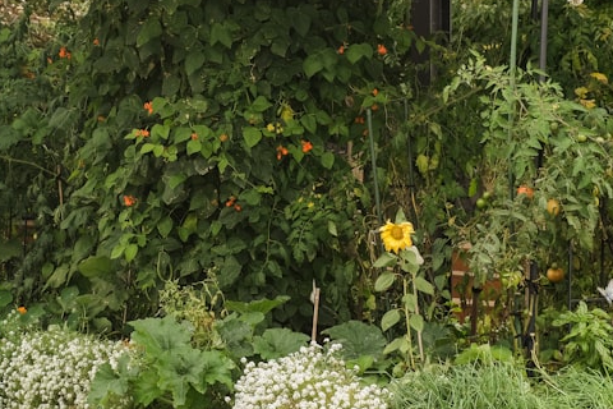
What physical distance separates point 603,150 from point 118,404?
1768 millimetres

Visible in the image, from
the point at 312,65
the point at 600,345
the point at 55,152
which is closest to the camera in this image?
the point at 600,345

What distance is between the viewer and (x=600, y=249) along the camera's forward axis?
17.5 feet

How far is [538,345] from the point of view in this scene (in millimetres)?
5097

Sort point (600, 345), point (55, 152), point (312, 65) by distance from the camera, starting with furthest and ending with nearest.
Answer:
point (55, 152)
point (312, 65)
point (600, 345)

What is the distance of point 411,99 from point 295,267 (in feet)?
2.65

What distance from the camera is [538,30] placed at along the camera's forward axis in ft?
25.0

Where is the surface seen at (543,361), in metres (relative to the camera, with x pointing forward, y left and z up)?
(5.04, -0.76, -0.50)

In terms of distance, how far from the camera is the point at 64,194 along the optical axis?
694cm

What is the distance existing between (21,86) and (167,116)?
154 centimetres

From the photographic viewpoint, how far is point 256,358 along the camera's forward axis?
5251 mm

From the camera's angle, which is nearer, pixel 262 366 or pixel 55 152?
pixel 262 366

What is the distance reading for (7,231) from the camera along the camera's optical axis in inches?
282

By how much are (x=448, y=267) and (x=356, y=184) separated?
1.57 ft

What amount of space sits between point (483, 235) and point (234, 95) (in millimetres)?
1153

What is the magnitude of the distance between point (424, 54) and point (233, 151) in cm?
175

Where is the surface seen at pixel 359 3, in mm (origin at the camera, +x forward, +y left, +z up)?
(6017, -207, 789)

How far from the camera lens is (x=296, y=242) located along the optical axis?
5.68m

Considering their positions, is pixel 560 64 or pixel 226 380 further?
pixel 560 64

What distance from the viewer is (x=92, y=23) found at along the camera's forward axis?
604 cm

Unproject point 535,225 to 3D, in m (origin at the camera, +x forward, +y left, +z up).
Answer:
(4.84, -0.71, -0.06)

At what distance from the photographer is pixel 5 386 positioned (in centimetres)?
607

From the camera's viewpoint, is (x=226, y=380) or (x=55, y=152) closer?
(x=226, y=380)
